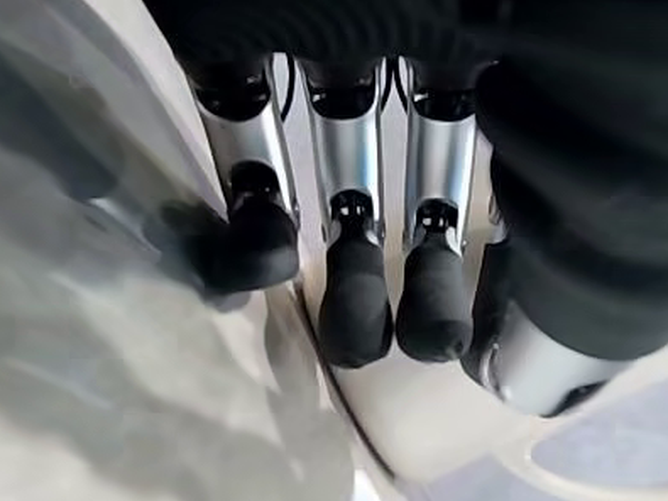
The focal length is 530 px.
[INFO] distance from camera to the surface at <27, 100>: 9.9 centimetres
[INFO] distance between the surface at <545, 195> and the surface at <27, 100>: 8.5 centimetres
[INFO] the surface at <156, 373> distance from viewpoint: 9.7 centimetres
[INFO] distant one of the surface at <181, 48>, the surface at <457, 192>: The surface at <457, 192>
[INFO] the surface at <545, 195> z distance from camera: 6.7 centimetres
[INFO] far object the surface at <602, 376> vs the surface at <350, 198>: The surface at <350, 198>
